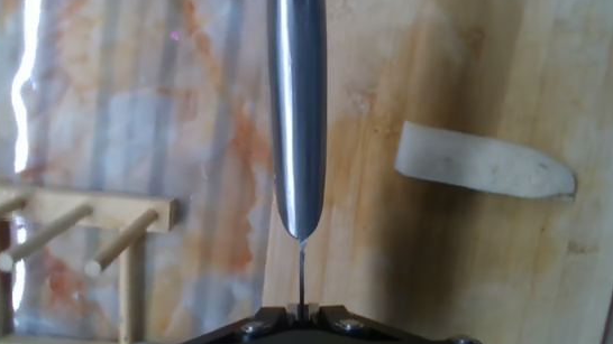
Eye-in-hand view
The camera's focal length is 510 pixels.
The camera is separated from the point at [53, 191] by 13.7 in.
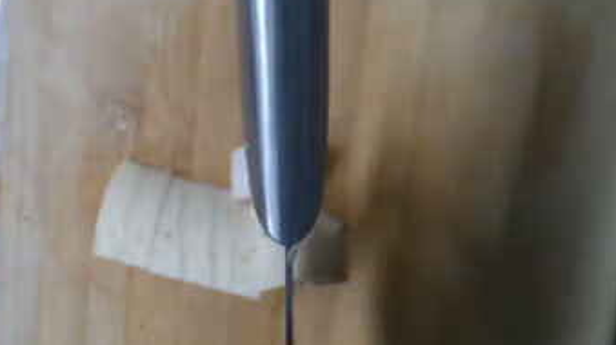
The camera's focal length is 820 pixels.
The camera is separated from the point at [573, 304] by 11.4 in.
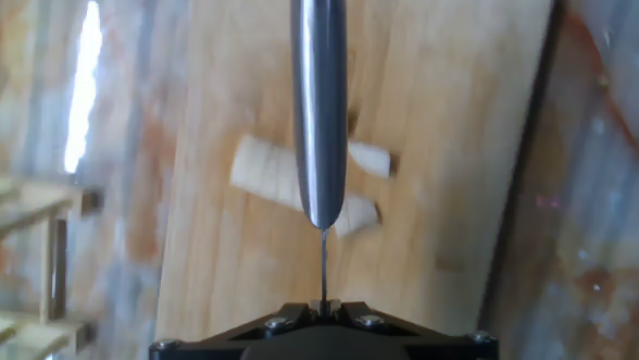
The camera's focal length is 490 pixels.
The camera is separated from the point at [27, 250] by 15.9 in.
